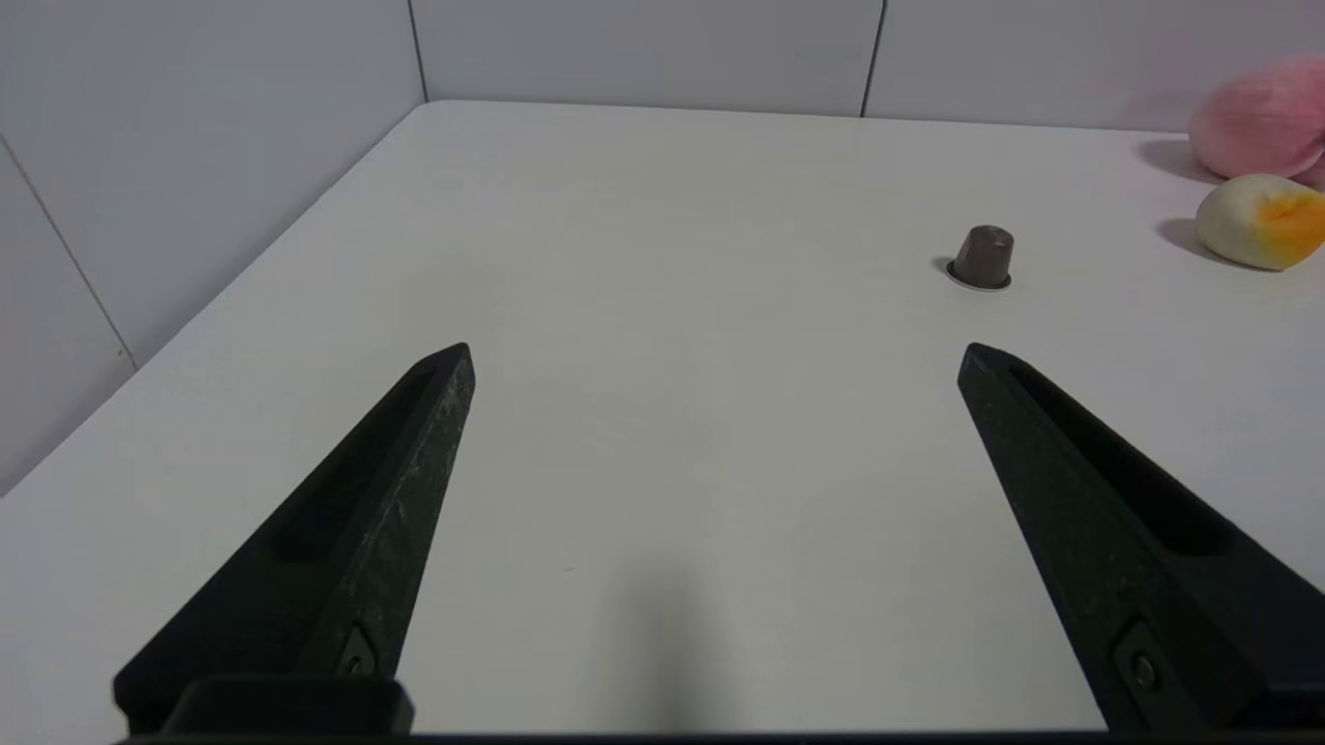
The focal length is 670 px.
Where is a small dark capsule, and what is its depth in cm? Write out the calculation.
Pixel: (981, 259)
Edge pixels: (976, 289), (982, 224)
Span in the image = √((982 − 976)² + (289 − 224)²) = 65 px
True span ≈ 3.7 cm
Depth = focal length × true span ÷ span in the image = 670 × 3.7 ÷ 65 = 38.1 cm
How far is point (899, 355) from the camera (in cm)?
33.8
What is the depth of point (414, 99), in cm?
59.9
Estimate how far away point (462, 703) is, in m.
0.208
